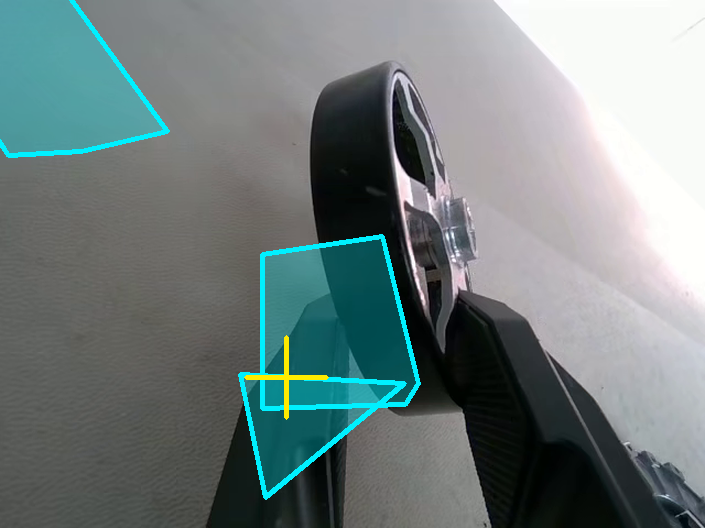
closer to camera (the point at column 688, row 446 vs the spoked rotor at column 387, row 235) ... the spoked rotor at column 387, row 235
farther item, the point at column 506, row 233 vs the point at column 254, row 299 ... the point at column 506, row 233
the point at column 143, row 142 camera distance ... 11.2cm
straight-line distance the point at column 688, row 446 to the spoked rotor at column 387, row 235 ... 27.9cm
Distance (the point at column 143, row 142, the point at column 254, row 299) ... 5.1cm
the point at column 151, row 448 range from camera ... 8.1cm
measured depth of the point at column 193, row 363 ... 9.4cm
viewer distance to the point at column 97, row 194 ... 9.8cm
